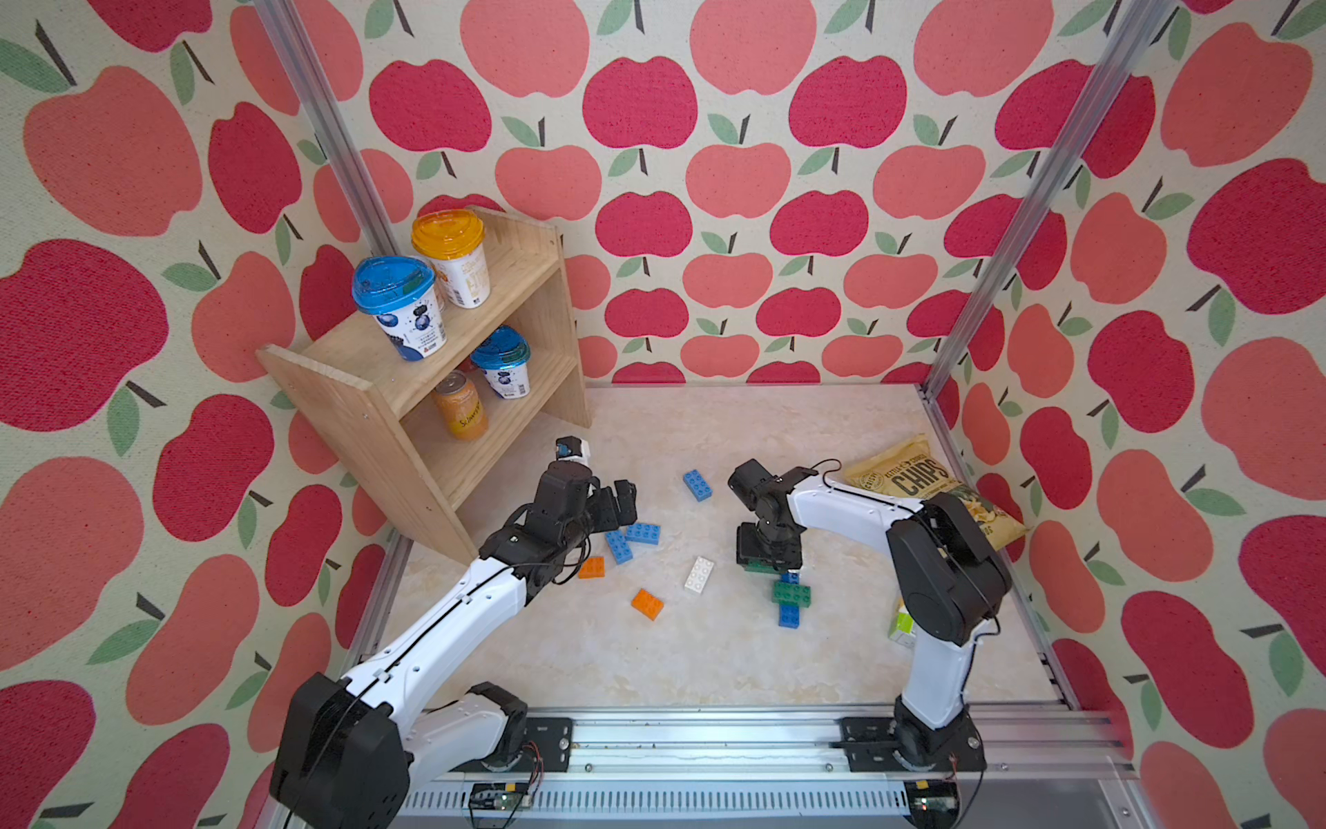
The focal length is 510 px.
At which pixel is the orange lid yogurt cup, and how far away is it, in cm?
(452, 237), 66.3 cm
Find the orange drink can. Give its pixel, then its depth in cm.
(462, 408), 79.9 cm
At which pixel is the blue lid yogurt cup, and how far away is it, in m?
(405, 301), 0.597 m
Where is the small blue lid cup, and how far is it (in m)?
(503, 356), 0.849 m
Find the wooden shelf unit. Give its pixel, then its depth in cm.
(438, 439), 85.8 cm
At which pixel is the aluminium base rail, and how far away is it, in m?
(766, 763), 0.743 m
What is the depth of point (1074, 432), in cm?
83.2
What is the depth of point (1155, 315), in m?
0.69
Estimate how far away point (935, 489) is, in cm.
94.7
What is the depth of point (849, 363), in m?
1.23
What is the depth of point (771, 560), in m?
0.83
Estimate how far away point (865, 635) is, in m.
0.86
